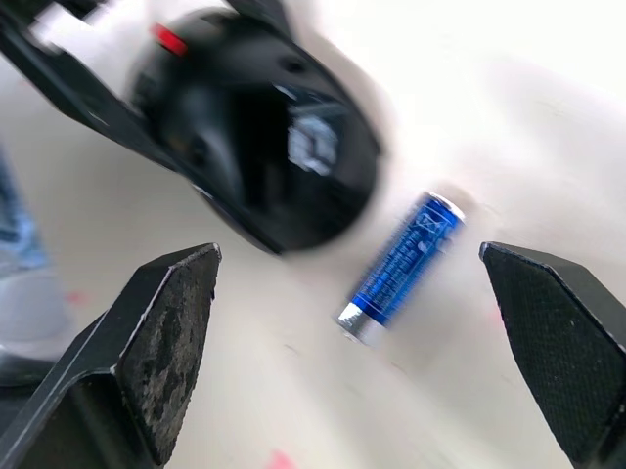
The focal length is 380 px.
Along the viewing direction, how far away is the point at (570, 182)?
11.6 cm.
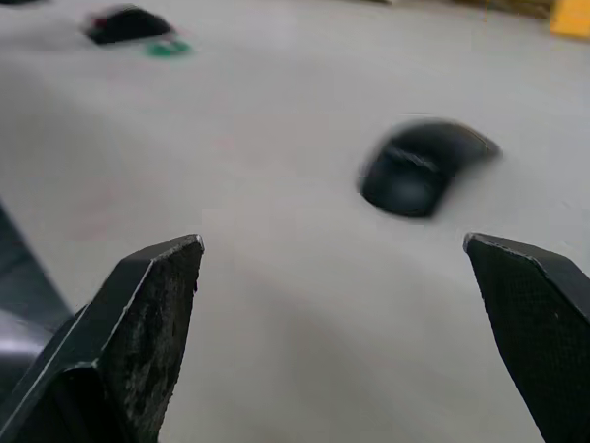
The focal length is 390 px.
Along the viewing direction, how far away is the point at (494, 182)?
21.1 cm.
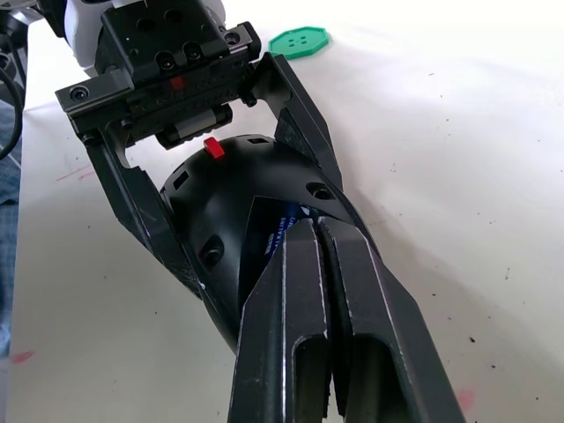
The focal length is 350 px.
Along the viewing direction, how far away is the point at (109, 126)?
12.7 cm.
